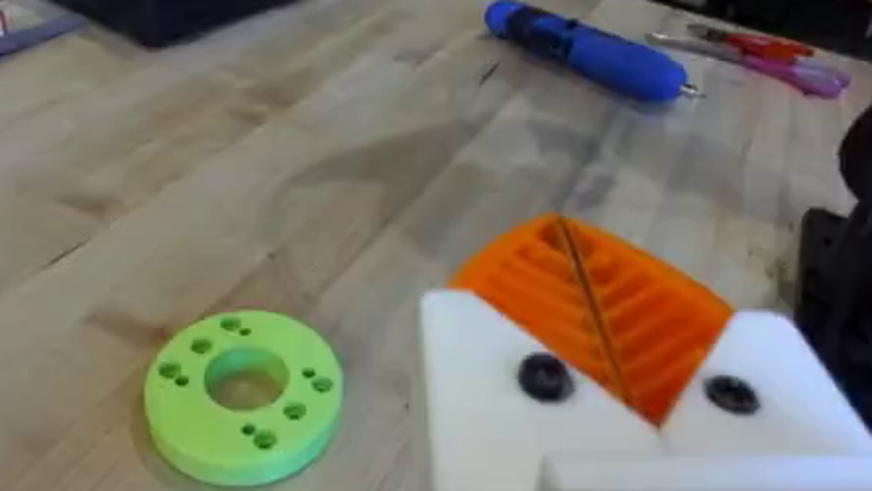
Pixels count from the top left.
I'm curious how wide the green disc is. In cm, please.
Approximately 8.5 cm
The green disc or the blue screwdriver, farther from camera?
The blue screwdriver
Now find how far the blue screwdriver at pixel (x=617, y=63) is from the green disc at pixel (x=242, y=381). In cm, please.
Approximately 46.2 cm
